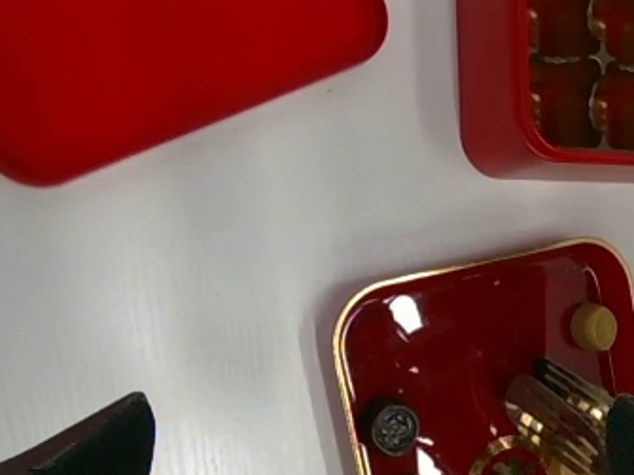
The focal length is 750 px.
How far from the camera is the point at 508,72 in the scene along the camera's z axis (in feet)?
1.085

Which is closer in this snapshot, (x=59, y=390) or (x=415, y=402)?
(x=59, y=390)

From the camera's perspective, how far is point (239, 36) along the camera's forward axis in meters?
0.345

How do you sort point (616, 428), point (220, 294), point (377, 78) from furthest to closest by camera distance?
1. point (377, 78)
2. point (220, 294)
3. point (616, 428)

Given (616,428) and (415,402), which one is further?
(415,402)

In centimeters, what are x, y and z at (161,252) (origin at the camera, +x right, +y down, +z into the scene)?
(-6.6, 0.7, 32.9)

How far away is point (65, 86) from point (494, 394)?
241mm

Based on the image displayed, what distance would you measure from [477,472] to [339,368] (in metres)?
0.098

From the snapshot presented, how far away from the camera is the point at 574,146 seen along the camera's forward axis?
34.5 cm

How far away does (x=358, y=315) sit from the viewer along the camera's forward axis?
1.141 ft

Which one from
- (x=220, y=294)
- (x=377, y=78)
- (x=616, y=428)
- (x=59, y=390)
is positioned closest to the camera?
(x=616, y=428)

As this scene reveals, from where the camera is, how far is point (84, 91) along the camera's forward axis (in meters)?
0.325

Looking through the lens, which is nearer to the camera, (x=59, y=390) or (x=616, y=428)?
(x=616, y=428)

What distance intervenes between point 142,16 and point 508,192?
189 millimetres

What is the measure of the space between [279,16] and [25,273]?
157 mm

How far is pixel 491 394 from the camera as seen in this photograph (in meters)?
0.364

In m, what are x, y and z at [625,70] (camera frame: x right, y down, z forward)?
(0.148, -0.080, 0.353)

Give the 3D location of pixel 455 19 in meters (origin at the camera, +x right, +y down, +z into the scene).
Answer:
(0.069, -0.108, 0.379)

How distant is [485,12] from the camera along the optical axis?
0.348 m

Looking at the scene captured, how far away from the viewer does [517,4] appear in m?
0.329

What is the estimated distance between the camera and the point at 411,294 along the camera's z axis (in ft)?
1.168

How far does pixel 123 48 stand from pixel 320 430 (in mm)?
187

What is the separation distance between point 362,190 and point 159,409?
136mm
